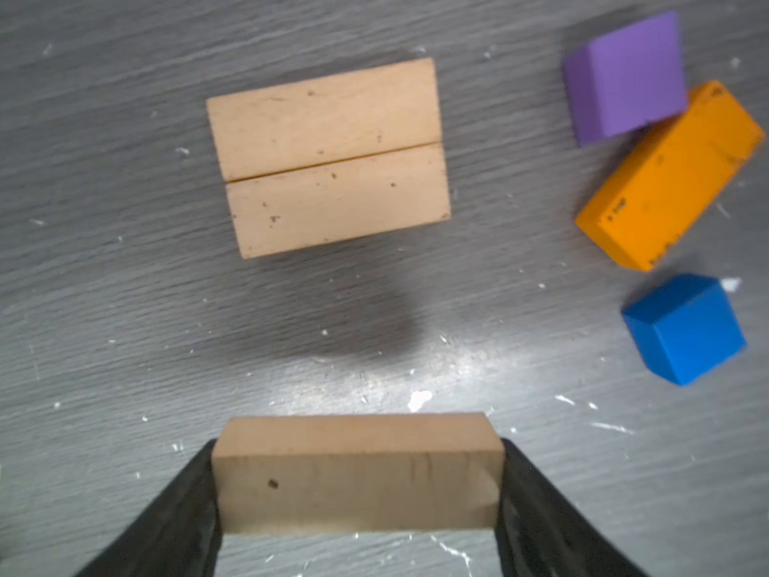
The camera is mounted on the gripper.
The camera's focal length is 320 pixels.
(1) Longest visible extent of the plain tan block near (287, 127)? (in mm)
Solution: Looks like 74 millimetres.
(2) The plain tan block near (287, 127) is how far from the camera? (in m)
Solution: About 0.105 metres from the camera.
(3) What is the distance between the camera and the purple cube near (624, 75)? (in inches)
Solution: Its depth is about 4.2 inches.
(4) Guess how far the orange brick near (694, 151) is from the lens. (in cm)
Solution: It's 11.1 centimetres away.
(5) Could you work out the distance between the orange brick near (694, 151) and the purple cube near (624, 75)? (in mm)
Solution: Roughly 37 millimetres.
